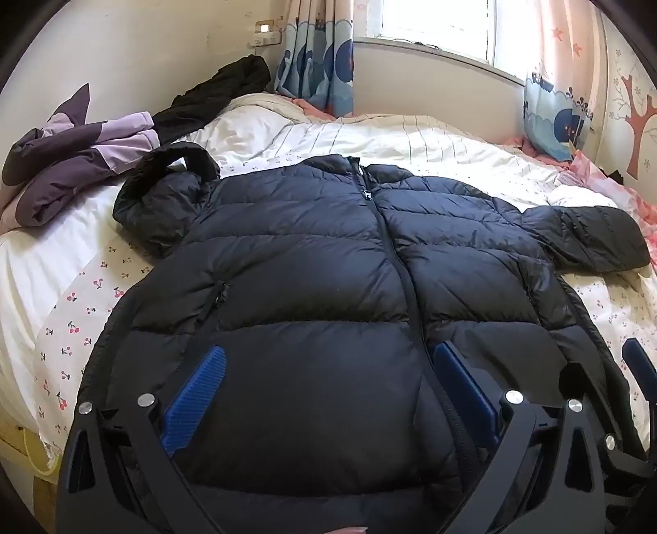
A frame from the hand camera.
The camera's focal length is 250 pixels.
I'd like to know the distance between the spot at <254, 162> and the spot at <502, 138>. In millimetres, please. 1048 millimetres.
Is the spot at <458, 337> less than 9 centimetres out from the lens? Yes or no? No.
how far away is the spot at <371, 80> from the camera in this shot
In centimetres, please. 76.8 centimetres.
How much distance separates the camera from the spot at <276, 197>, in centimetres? 34.5 centimetres.
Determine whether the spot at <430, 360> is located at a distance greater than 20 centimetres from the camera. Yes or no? No.
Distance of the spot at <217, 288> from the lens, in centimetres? 21.0 centimetres.
